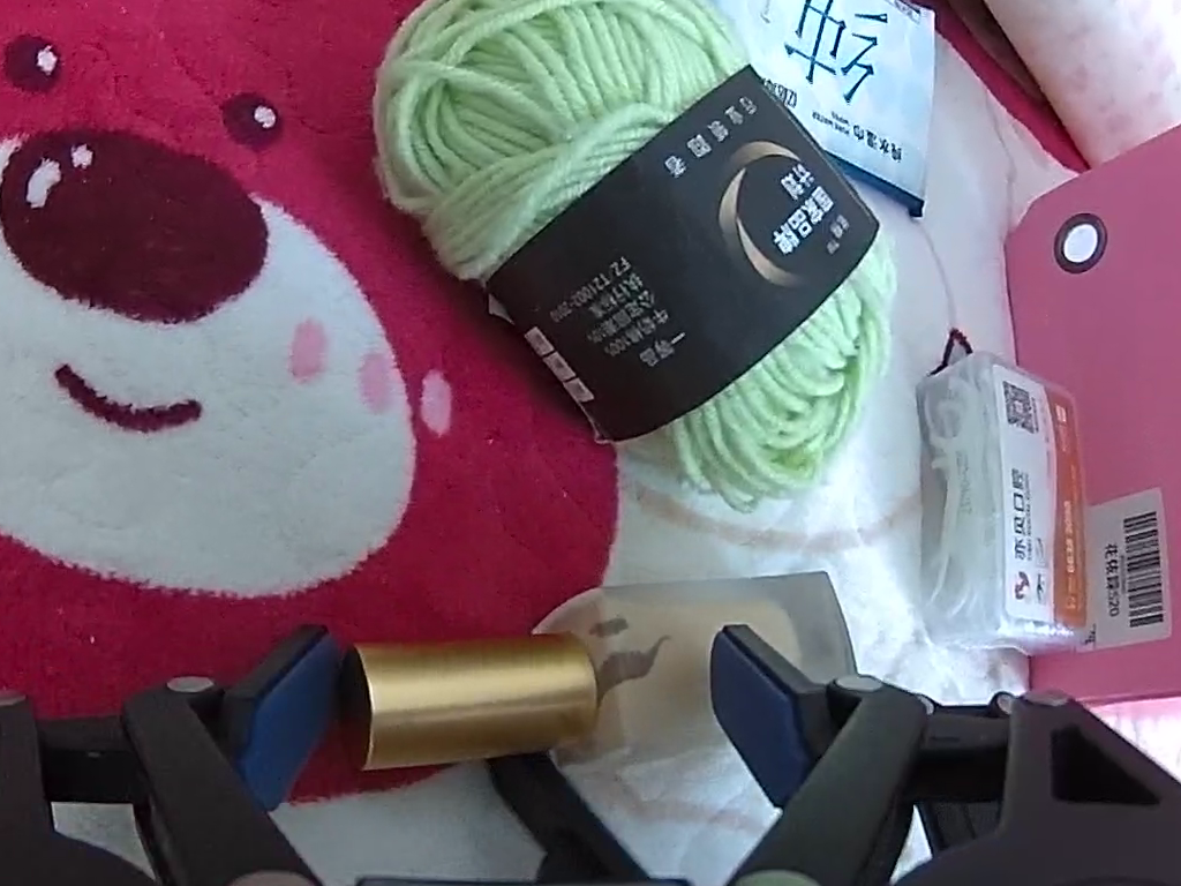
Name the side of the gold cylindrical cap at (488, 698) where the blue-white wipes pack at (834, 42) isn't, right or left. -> Left
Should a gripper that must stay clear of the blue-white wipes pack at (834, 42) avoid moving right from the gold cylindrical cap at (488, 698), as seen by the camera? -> Yes
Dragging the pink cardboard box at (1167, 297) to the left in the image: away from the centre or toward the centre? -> Toward the centre
